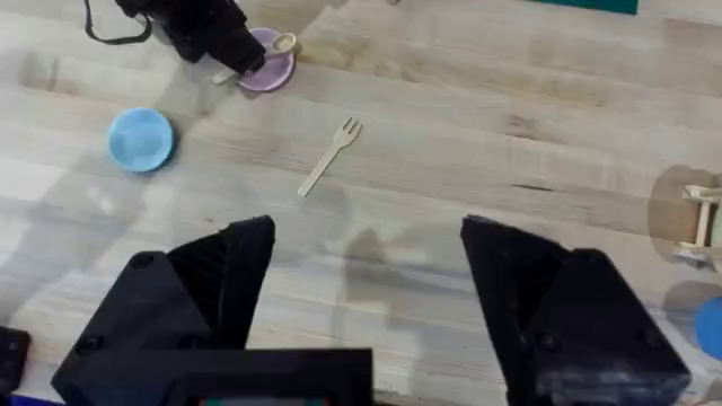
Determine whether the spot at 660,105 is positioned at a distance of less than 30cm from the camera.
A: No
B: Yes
A
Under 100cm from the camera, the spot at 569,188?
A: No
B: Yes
B
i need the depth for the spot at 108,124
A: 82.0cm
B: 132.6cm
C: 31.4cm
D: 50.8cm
D
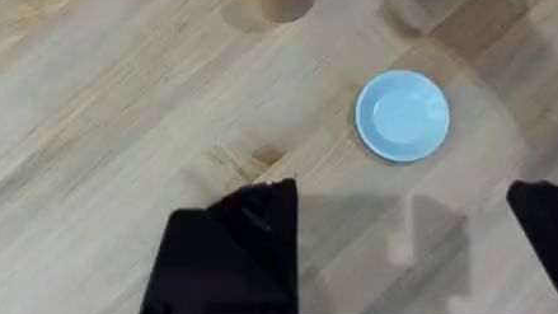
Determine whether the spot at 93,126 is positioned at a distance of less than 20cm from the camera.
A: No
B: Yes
A
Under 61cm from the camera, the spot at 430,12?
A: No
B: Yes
B
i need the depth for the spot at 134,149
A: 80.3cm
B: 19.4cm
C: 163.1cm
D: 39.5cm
D
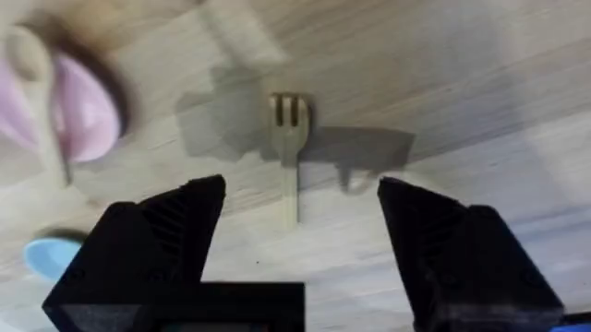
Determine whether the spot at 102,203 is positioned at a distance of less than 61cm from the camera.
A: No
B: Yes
B
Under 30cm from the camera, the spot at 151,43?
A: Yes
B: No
A
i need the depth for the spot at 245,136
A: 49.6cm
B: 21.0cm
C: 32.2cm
B
